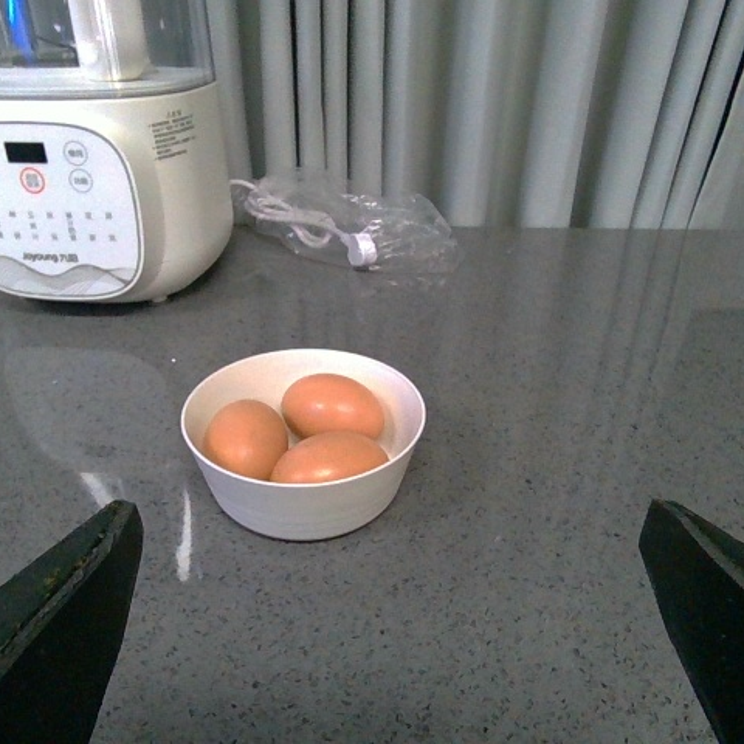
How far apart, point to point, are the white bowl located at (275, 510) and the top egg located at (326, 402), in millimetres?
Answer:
75 mm.
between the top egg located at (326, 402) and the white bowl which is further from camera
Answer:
The top egg.
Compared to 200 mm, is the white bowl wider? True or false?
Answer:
False.
